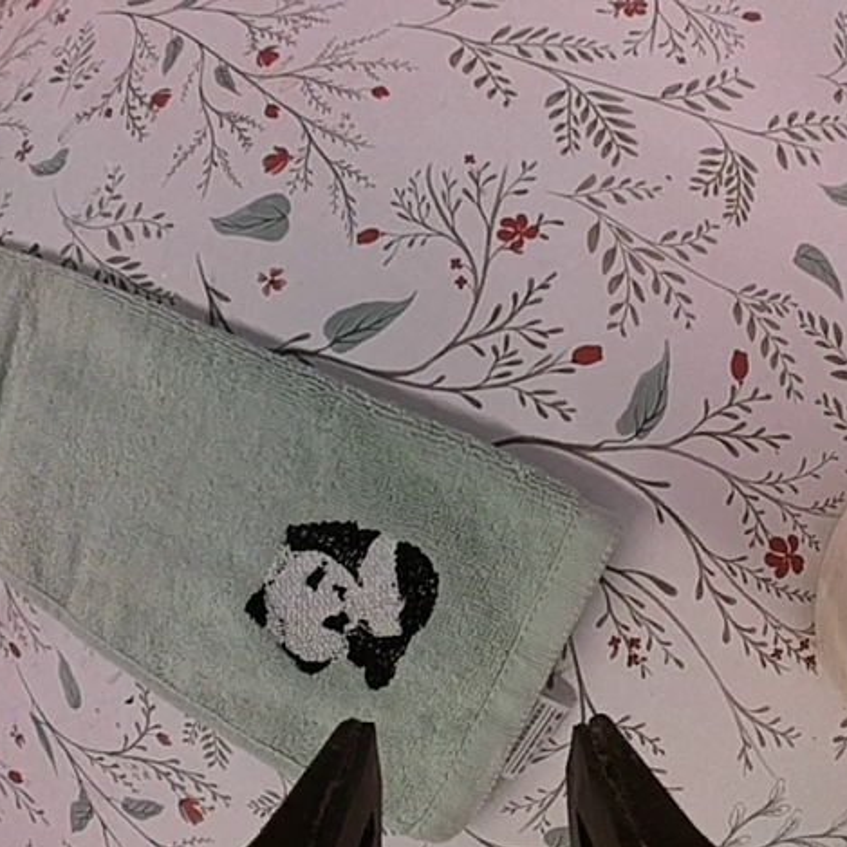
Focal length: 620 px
Question: If this shot were displayed mirrored, like a selfie preview, is the white care label located at (553, 705) on the right or left of the black-and-white panda motif located at (347, 591)?
Answer: left

Question: Seen from the camera, which direction should I sweep my arm to get from the white care label located at (553, 705) over to the black-and-white panda motif located at (347, 591): left or right?
Answer: left

